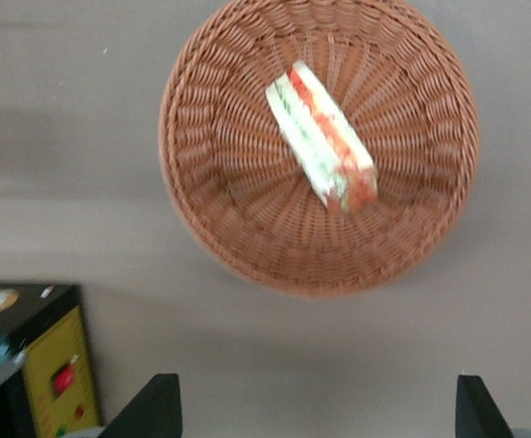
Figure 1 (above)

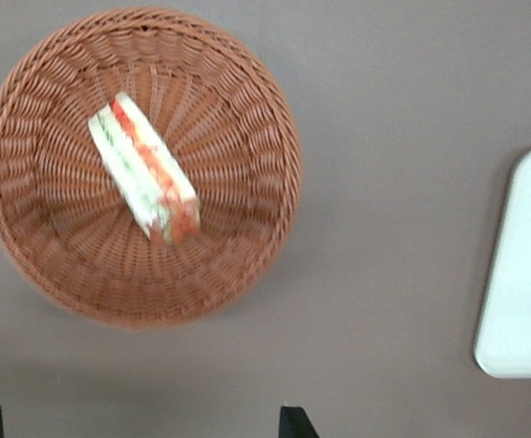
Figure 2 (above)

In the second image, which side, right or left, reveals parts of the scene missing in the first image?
right

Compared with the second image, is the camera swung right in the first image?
no

